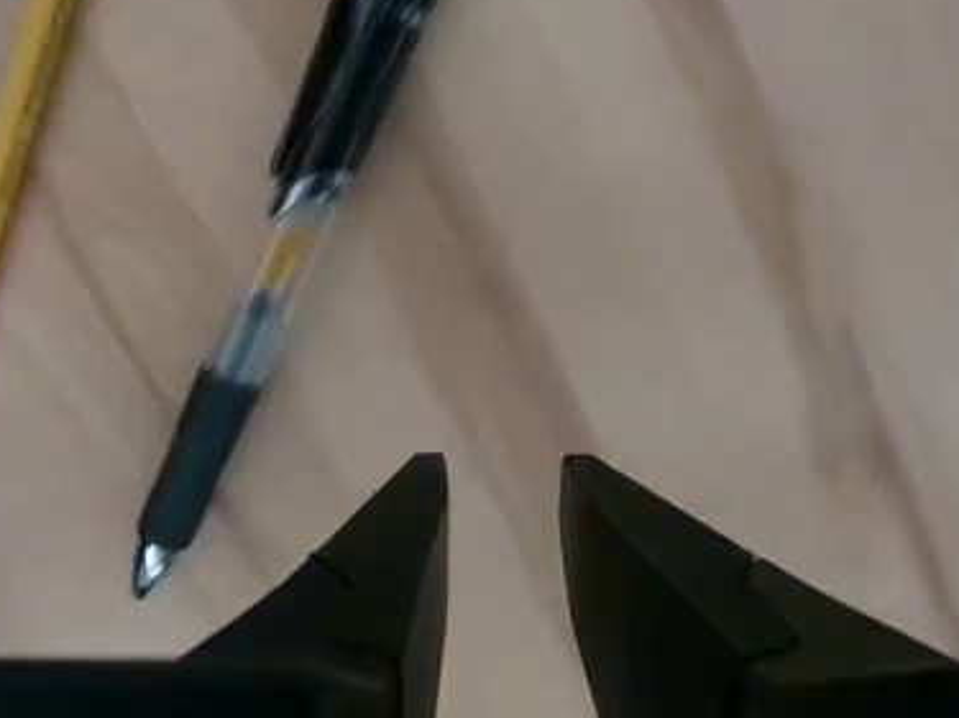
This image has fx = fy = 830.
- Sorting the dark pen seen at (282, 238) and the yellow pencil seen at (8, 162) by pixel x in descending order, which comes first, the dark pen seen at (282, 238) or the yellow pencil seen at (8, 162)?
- the dark pen
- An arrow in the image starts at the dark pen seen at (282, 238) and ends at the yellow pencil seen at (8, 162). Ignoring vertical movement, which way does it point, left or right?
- left
